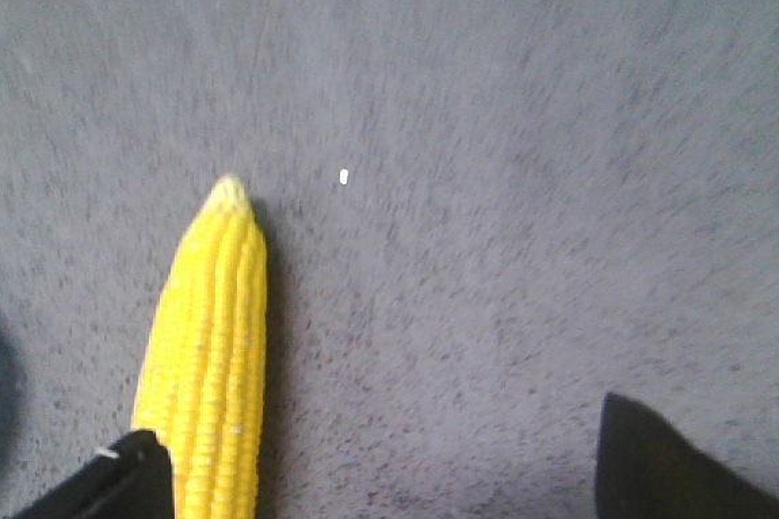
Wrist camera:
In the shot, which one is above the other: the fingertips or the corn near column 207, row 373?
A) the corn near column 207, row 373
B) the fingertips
A

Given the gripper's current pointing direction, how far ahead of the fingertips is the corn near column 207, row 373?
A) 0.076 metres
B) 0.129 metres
B

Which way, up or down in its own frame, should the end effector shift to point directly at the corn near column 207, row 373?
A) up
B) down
B

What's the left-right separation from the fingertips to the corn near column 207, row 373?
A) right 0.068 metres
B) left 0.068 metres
B

